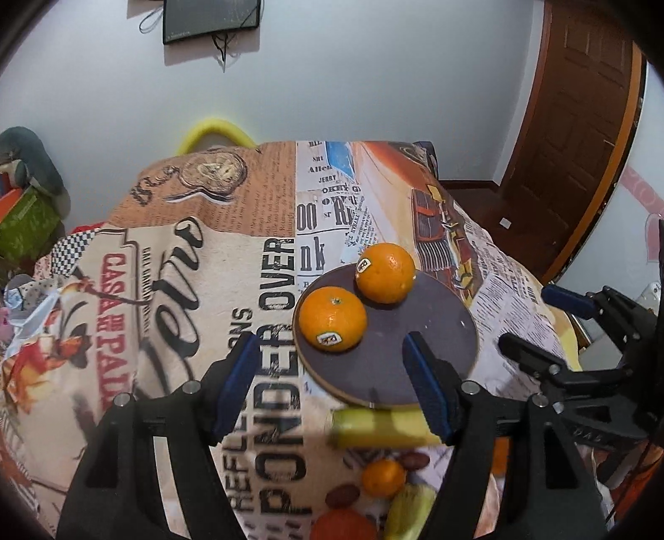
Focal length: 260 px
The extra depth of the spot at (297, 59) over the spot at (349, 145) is 36.5 centimetres.
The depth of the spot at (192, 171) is 37.7 centimetres.
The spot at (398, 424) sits 17.3 centimetres from the camera.
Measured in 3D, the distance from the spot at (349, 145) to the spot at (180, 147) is 93.4 centimetres.
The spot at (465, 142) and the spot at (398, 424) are 189.5 centimetres apart.
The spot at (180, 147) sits 96.0 centimetres from the camera.
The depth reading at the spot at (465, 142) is 149.4 centimetres.
